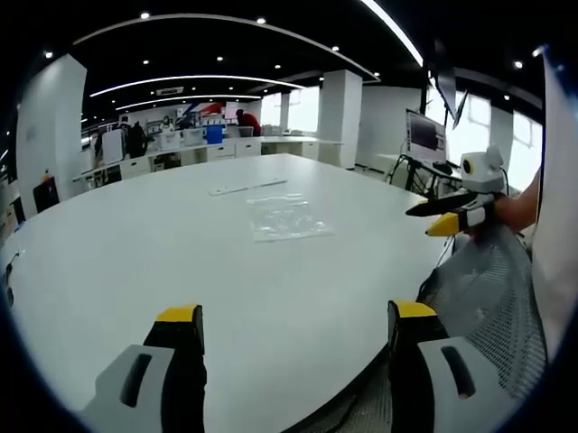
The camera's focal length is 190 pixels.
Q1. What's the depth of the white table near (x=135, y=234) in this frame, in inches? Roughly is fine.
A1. approx. 13 in

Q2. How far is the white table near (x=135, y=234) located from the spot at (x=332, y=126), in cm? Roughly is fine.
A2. approx. 460 cm

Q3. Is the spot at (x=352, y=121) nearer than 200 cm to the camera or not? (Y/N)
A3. N

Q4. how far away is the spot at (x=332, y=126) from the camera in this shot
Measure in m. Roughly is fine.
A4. approx. 4.15 m

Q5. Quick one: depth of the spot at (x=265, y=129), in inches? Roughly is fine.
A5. approx. 169 in

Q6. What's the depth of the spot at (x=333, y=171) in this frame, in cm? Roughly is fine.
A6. approx. 95 cm

